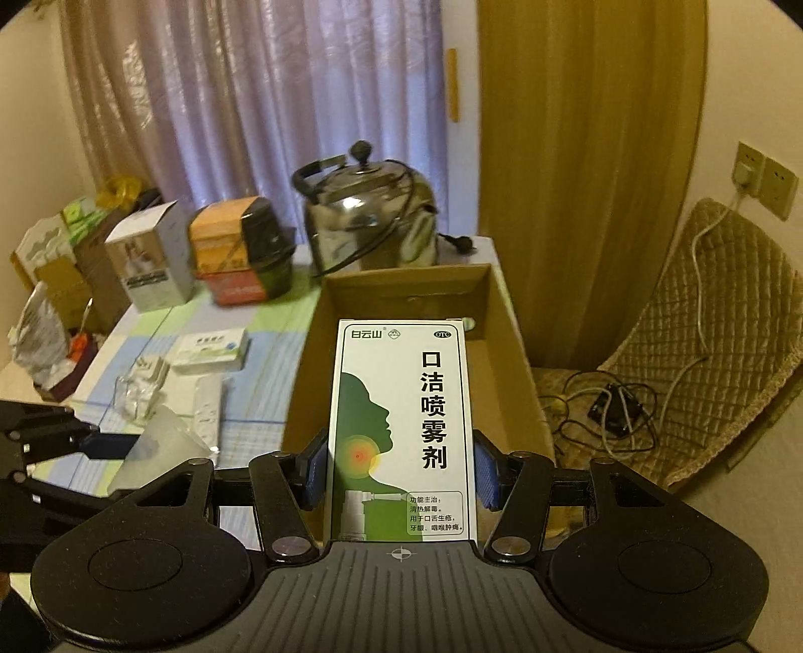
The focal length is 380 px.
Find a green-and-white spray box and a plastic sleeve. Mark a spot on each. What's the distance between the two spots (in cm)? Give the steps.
Green-and-white spray box: pixel (400, 432), depth ≈ 12.6 cm
Plastic sleeve: pixel (207, 410), depth ≈ 46.2 cm
Gap across the image ≈ 27.0 cm
Depth gap = 46.2 - 12.6 = 33.6 cm
Total distance = √(gap across the image² + depth gap²) = √(27.0² + 33.6²) = 43.1 cm
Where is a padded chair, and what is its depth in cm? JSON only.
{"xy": [713, 327], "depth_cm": 52.4}
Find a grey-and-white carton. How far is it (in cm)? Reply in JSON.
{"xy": [151, 261], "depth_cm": 59.0}
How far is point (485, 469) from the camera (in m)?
0.107
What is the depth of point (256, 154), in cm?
136.7
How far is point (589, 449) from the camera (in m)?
0.724
